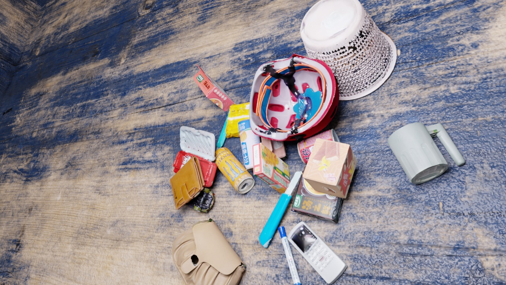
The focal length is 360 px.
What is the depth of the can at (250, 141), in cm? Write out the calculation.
Edges: (243, 120), (251, 169)
Actual span ≈ 13.5 cm
Span in the image = √((251 − 243)² + (169 − 120)²) = 50 px
Depth = focal length × actual span ÷ span in the image = 360 × 13.5 ÷ 50 = 97.2 cm
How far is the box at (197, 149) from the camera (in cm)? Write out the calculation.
Edges: (205, 131), (205, 187)
Actual span ≈ 16.6 cm
Span in the image = 187 − 131 = 56 px
Depth = focal length × actual span ÷ span in the image = 360 × 16.6 ÷ 56 = 106.7 cm
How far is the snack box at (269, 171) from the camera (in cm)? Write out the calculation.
Edges: (252, 153), (290, 180)
Actual span ≈ 11.3 cm
Span in the image = √((290 − 252)² + (180 − 153)²) = 47 px
Depth = focal length × actual span ÷ span in the image = 360 × 11.3 ÷ 47 = 86.6 cm
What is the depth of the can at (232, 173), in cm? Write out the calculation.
Edges: (216, 150), (249, 190)
Actual span ≈ 14.7 cm
Span in the image = √((249 − 216)² + (190 − 150)²) = 52 px
Depth = focal length × actual span ÷ span in the image = 360 × 14.7 ÷ 52 = 101.8 cm
